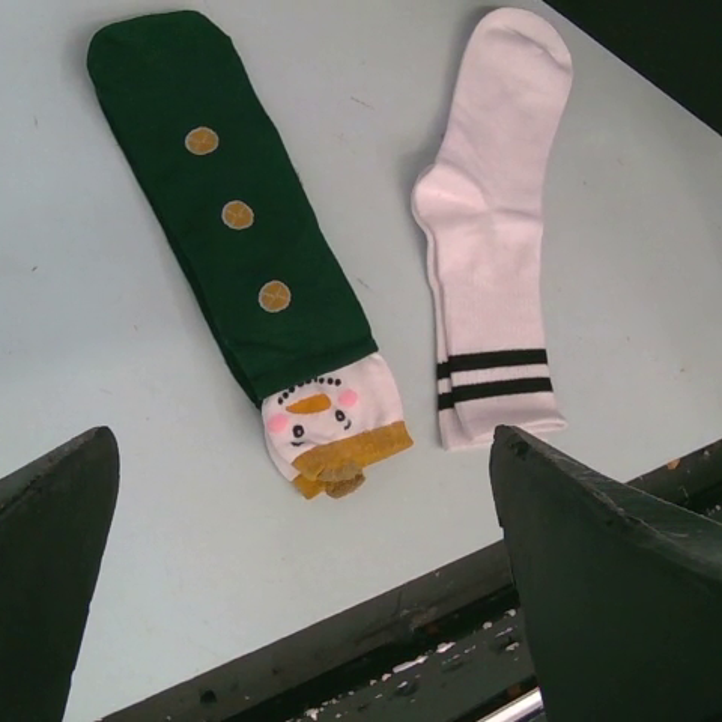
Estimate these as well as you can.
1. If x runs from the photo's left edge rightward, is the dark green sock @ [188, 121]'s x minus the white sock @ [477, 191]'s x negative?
Yes
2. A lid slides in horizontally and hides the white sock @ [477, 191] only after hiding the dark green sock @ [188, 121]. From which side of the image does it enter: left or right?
Left
